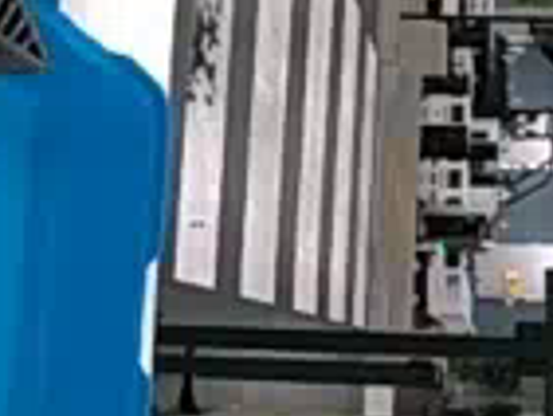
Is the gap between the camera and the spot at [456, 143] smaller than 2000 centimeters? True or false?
true
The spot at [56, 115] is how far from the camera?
I'd estimate 60.3 centimeters.
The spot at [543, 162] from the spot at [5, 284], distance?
Close to 779.1 centimeters.
